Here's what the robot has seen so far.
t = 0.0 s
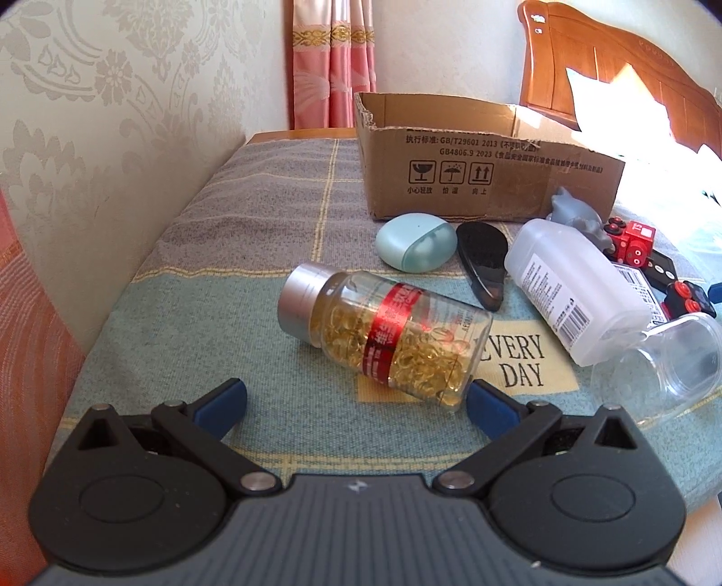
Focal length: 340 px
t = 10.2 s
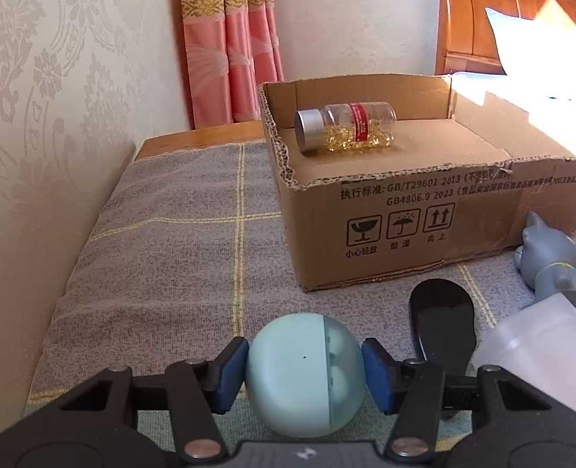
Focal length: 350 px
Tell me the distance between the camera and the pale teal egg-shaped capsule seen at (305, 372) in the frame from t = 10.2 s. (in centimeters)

11.8

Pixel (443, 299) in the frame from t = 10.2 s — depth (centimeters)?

19.2

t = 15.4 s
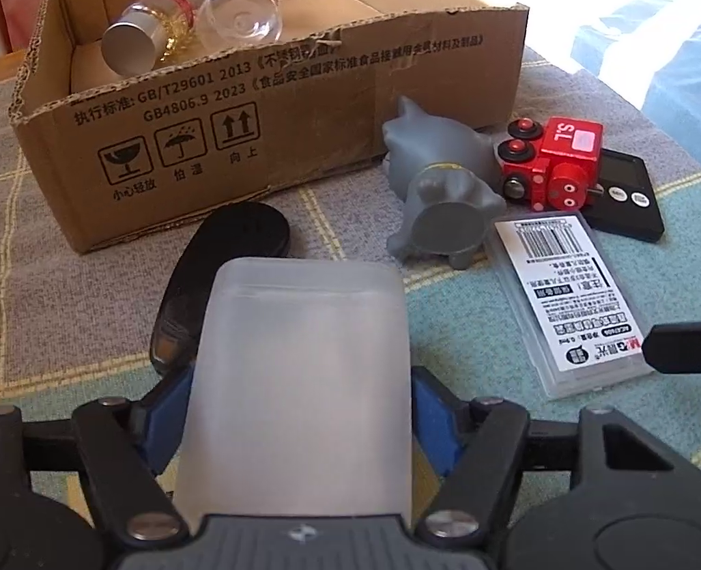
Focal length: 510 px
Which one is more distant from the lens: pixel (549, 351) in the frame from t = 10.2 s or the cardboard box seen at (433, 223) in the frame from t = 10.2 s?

cardboard box seen at (433, 223) in the frame from t = 10.2 s

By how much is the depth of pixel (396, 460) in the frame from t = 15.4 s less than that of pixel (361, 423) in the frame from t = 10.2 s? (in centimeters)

3.8

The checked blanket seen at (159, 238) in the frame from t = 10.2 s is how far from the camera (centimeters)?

26.5

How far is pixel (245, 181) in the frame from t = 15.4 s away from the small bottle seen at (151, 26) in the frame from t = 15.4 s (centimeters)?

13.8

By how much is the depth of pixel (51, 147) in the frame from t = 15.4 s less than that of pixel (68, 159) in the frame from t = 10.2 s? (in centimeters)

10.4

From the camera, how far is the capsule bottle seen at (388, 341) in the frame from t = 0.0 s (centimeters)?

13.3

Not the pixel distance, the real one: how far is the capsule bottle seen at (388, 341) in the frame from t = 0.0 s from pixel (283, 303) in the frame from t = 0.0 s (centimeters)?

5.2

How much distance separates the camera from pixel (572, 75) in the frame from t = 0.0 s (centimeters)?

96.4

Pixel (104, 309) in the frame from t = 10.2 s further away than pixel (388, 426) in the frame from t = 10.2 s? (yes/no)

yes

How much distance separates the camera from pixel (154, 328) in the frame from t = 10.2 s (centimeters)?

20.1

